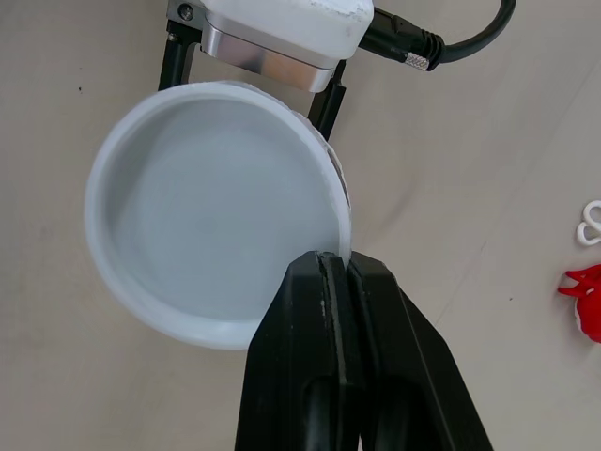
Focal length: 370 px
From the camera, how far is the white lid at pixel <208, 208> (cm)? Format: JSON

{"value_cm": 10.6}

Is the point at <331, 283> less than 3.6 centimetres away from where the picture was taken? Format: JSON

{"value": false}

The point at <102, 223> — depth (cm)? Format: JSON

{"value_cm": 9.8}

